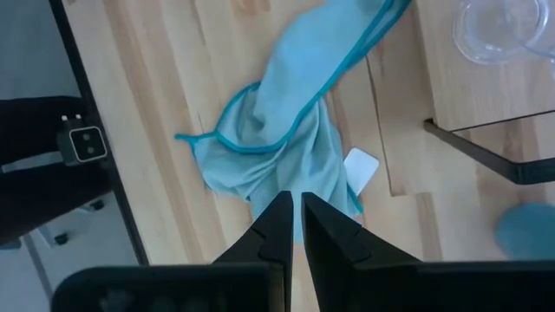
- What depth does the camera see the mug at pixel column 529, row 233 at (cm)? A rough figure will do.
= 26
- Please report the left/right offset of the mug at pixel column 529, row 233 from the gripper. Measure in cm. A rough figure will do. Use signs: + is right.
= +23
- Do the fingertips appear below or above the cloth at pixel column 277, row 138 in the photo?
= Below.
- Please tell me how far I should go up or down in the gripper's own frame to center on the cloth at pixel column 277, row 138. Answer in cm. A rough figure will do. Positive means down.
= +4
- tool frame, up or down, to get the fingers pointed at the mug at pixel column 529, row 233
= down
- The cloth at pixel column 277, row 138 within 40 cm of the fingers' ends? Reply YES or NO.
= YES.
